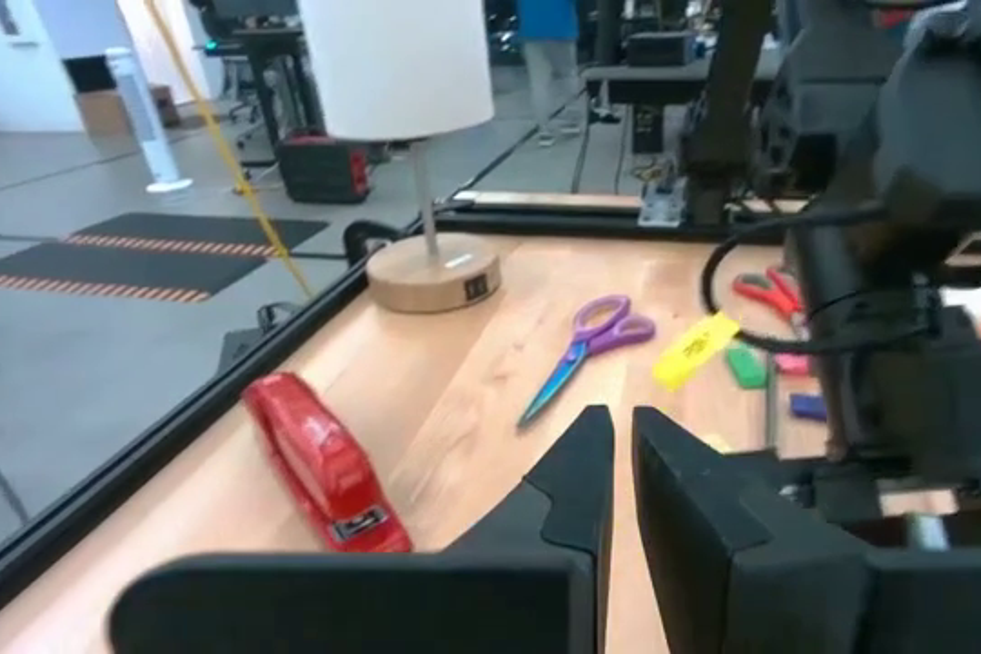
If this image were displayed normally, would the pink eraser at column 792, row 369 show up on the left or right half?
right
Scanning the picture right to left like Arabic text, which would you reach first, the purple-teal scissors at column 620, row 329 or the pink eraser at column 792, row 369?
the pink eraser
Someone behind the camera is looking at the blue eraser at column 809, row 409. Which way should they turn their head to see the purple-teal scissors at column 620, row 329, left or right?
left
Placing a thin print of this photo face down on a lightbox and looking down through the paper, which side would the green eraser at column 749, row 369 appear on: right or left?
left
